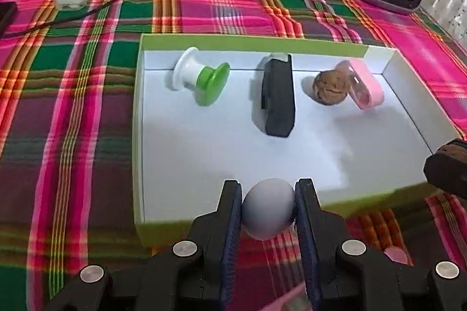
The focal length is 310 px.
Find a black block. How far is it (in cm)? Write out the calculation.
Position in the image: (277, 96)
Opposite edges: (260, 96), (294, 96)
Apparent size = 294 - 260 = 34 px
Real size ≈ 2.4 cm
Depth = focal length * real size / apparent size = 310 * 2.4 / 34 = 21.9 cm
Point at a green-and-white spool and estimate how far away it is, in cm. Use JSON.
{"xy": [200, 77], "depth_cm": 20.9}
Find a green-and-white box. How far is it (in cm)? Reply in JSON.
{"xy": [148, 223], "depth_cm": 12.1}
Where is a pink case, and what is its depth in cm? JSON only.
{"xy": [361, 85], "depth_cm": 25.7}
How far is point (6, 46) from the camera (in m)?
0.21
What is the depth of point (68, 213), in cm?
14.4
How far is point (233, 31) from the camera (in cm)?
29.9
